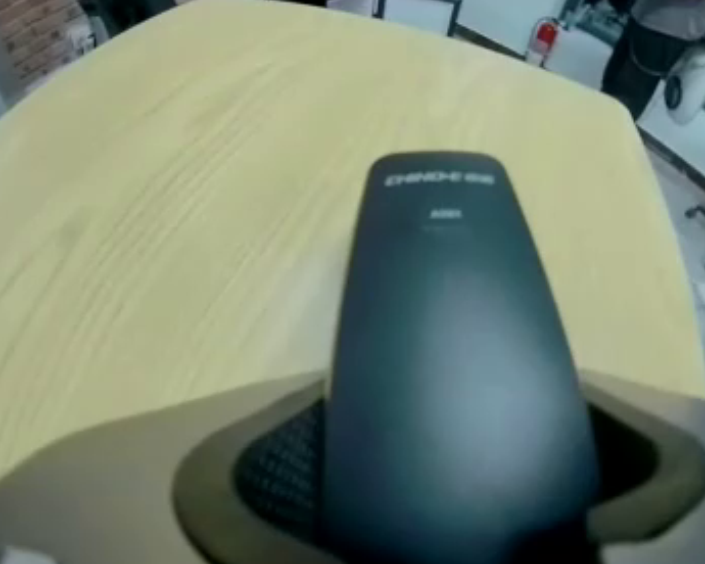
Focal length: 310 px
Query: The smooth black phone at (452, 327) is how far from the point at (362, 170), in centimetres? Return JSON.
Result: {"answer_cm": 11.5}
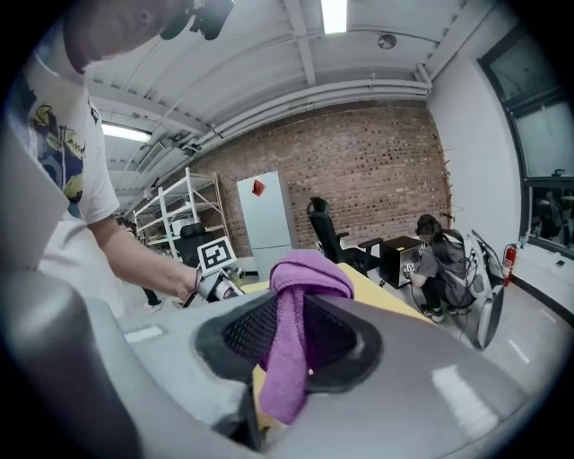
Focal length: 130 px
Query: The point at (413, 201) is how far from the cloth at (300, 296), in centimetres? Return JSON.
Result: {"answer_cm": 229.3}
